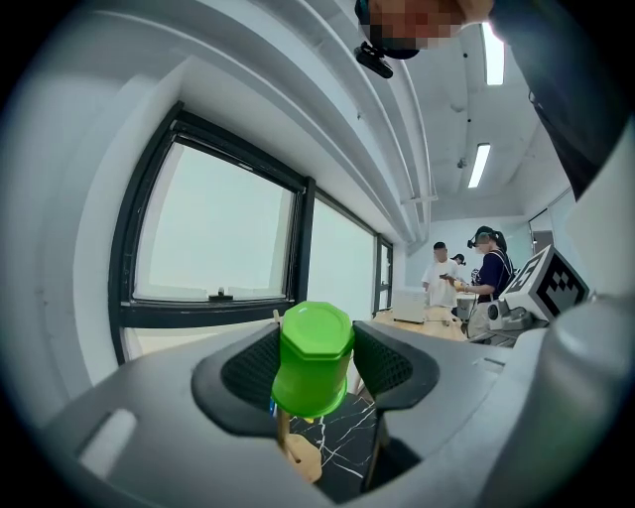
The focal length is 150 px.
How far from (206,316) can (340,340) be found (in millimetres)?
697

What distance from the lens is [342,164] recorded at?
90.0 cm

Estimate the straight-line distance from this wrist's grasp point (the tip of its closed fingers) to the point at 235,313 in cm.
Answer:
70.6

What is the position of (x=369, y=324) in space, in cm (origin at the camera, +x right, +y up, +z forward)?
(3.8, -5.2, 9.6)

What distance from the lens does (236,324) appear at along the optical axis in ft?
2.21

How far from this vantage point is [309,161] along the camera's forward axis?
85.9cm

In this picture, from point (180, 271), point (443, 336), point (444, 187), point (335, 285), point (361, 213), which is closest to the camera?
point (180, 271)

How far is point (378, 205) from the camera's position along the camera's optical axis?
4.845ft

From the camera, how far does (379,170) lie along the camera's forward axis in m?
1.17

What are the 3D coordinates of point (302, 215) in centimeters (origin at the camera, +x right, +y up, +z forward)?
(-9.6, 24.0, 98.8)

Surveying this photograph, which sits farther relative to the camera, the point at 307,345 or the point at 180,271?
the point at 180,271

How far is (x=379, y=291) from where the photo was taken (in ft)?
7.54

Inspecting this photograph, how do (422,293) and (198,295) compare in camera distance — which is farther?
(422,293)

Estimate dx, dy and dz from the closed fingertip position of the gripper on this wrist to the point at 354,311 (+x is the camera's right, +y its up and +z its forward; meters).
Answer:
(0.456, -0.672, 1.602)

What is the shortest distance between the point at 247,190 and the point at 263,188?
10.8 cm

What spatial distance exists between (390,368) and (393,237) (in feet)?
9.18

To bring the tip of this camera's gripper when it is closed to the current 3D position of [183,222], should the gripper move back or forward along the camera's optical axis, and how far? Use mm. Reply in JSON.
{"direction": "forward", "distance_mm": 420}

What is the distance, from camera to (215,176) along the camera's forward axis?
0.62m

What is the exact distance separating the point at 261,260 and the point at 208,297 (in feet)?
1.14

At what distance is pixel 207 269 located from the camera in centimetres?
61.9

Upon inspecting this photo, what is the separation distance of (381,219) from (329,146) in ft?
3.98

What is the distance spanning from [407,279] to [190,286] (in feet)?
12.56

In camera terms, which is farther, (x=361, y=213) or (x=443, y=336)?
(x=361, y=213)

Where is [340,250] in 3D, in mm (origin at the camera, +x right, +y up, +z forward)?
(245, 9, 1485)

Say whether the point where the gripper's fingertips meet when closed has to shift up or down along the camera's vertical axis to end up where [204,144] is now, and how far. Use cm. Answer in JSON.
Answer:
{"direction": "up", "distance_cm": 54.8}

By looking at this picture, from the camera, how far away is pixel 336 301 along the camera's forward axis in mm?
1404

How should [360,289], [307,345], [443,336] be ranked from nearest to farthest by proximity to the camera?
[307,345], [443,336], [360,289]
